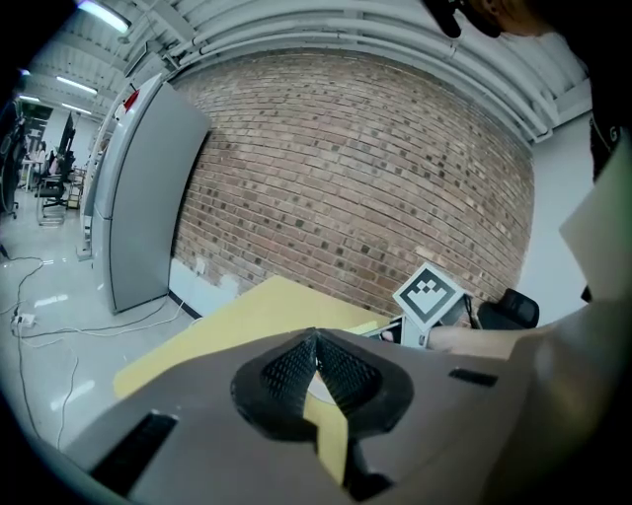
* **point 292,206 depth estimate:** 83 cm
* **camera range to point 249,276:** 92 cm
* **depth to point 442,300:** 14 cm
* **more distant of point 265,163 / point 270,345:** Point 265,163
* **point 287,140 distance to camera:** 80 cm
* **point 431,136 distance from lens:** 65 cm
